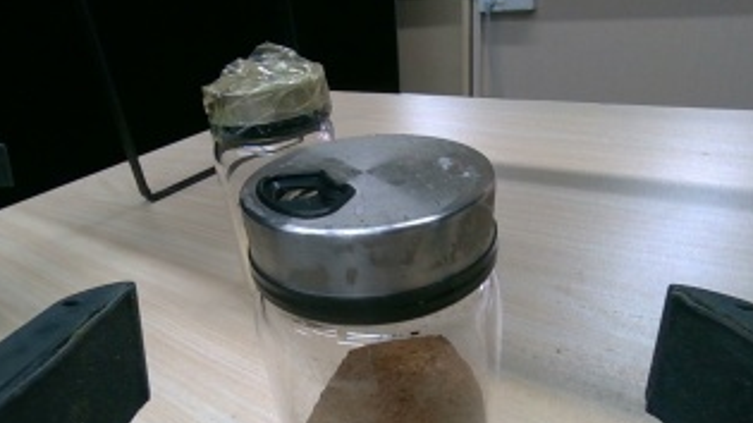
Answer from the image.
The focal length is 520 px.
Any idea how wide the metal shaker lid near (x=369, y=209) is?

4.8 cm

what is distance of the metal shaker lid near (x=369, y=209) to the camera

9.7 cm

